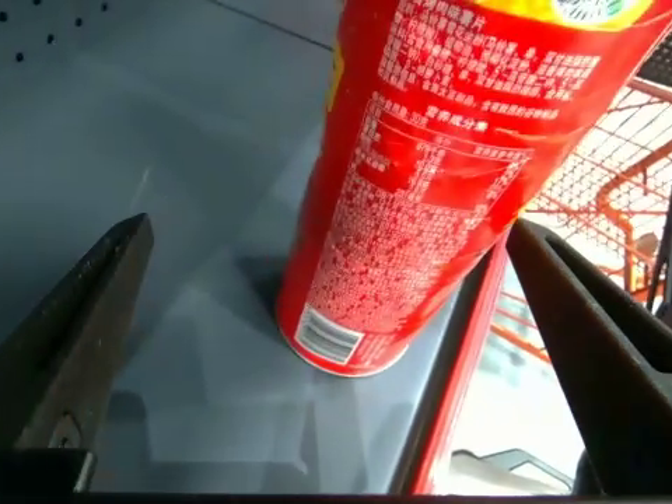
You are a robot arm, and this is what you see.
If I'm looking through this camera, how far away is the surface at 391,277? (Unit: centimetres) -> 13.8 centimetres
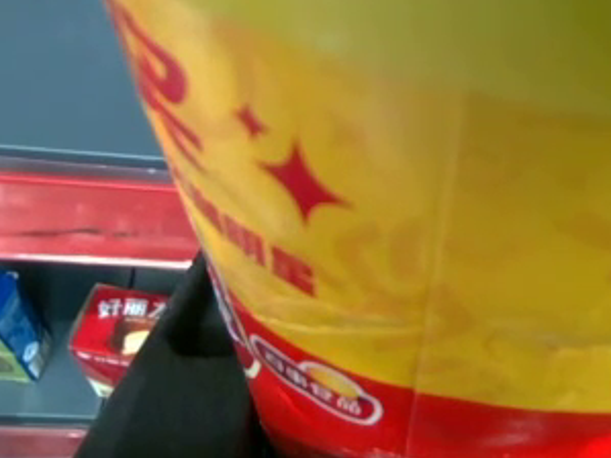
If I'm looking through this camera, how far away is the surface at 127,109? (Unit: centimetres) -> 30.8 centimetres
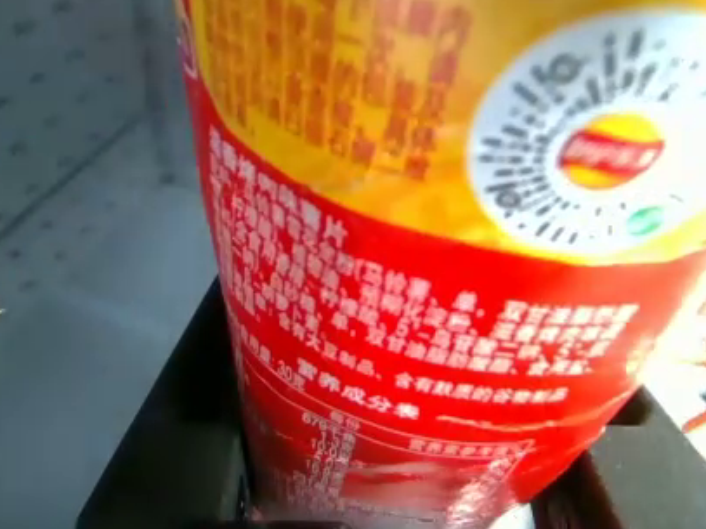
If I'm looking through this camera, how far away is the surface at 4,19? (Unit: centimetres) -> 23.5 centimetres
